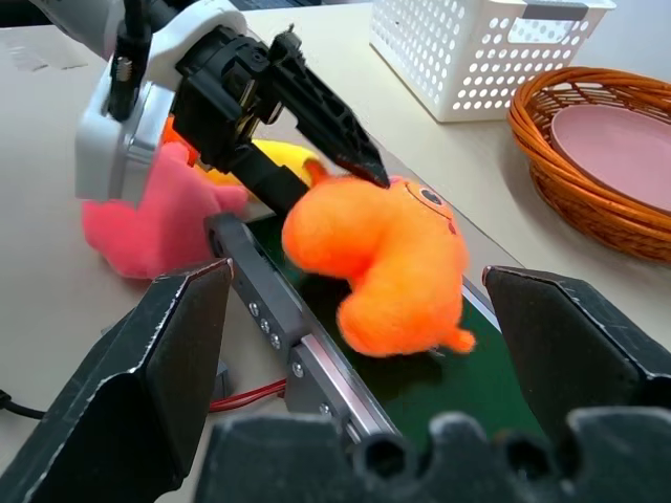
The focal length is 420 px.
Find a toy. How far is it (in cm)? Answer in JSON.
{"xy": [392, 241], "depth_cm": 19.0}
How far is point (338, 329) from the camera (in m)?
0.203
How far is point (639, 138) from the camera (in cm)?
43.2
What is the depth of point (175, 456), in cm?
6.5
